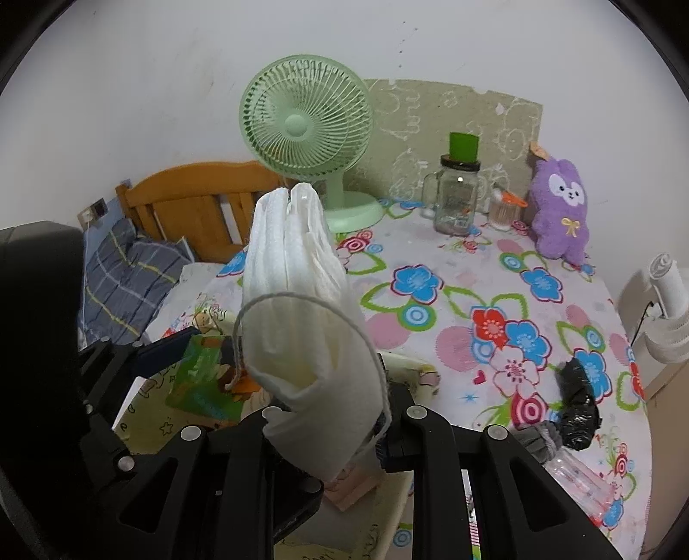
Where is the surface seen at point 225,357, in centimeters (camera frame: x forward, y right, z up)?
(14.0, -6.8, -3.6)

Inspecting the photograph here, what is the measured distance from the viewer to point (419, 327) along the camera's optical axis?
0.308 m

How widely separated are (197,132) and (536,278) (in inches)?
36.14

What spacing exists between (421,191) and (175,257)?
821mm

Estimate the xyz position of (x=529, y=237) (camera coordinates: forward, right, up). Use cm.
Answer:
(44.5, 39.0, 12.0)

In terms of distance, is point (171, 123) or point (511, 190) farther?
point (171, 123)

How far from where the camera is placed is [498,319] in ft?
0.992

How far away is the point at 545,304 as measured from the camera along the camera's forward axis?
31.0 centimetres

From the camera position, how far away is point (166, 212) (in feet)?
2.735

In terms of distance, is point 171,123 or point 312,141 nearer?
point 312,141

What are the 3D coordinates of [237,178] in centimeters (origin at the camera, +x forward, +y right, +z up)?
(64.3, -28.8, 32.1)

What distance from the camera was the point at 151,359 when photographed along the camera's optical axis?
12.4 cm

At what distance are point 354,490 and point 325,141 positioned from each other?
1.369ft

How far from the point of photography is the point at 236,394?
0.408ft

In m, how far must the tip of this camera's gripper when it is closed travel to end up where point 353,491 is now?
0.127

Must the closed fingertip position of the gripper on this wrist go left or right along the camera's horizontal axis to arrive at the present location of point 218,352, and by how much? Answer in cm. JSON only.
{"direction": "left", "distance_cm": 7.4}

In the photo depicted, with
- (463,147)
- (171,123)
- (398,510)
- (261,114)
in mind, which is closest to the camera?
(398,510)

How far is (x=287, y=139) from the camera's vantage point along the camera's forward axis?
34.2cm

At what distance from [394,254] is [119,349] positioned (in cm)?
38.9

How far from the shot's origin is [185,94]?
0.514 meters

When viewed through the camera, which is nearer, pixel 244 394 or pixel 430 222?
pixel 244 394

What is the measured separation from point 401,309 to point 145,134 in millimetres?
1056

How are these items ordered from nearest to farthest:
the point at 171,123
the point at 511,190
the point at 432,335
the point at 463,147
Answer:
the point at 432,335
the point at 463,147
the point at 511,190
the point at 171,123

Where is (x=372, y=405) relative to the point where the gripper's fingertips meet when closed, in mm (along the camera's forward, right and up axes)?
(-59, 7, 6)

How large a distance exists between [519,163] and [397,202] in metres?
0.304

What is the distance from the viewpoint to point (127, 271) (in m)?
0.746

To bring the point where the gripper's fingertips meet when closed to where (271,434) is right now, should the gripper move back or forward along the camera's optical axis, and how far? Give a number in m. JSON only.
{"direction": "back", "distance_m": 0.063}
